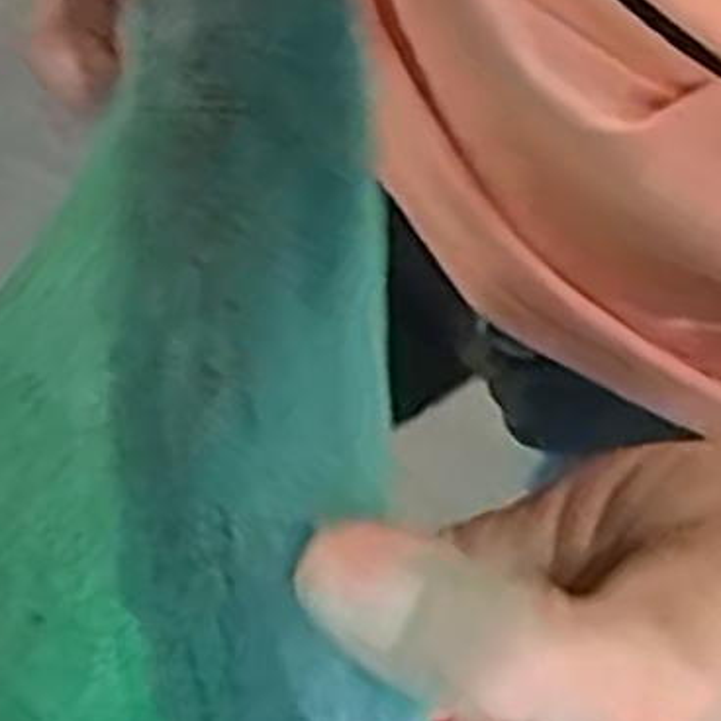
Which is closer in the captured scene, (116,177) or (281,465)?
(281,465)

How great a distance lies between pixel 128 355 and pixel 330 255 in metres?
0.043

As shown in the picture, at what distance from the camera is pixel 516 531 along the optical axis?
0.293 m

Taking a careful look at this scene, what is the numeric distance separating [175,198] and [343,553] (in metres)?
0.074

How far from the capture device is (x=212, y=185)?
238 mm

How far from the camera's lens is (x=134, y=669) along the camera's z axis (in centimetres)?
23.5

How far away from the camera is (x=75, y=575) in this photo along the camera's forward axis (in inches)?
9.52

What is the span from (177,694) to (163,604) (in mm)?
16

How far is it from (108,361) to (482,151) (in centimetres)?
18.6

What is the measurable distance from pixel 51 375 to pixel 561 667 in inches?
4.31

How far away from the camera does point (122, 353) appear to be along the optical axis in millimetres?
246

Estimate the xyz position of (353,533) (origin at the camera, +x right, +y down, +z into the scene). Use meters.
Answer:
(-0.001, 0.028, 0.215)

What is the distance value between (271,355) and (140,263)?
37mm

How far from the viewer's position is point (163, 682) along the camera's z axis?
233 mm

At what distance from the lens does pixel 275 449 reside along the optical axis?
0.737 ft

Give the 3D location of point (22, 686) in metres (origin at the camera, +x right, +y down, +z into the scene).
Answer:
(-0.061, 0.059, 0.238)

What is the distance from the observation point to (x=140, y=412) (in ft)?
0.792

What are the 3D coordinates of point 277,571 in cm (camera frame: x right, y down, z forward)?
(-1.4, 3.5, 22.0)

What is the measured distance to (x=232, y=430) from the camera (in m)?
0.229
